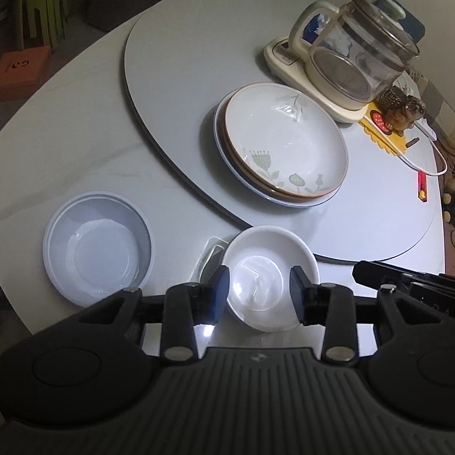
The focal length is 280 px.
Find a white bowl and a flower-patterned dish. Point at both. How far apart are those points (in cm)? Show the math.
White bowl: at (98, 245), depth ≈ 26.7 cm
Flower-patterned dish: at (279, 133), depth ≈ 37.9 cm
Difference in the image plane ≈ 25.4 cm
Depth difference = 37.9 − 26.7 = 11.2 cm
Distance = √(difference in the image plane² + depth difference²) = √(25.4² + 11.2²) = 27.8 cm
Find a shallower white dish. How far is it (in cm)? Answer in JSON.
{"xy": [310, 202], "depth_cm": 33.9}
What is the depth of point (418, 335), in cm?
6.1
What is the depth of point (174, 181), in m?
0.336
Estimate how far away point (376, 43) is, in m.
0.340
